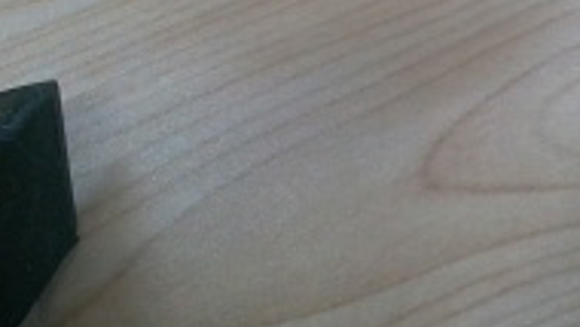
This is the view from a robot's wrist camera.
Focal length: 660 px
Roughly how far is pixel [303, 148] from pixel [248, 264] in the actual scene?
0.8 in
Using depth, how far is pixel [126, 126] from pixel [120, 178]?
0.3 in
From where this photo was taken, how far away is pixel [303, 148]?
4.0 in
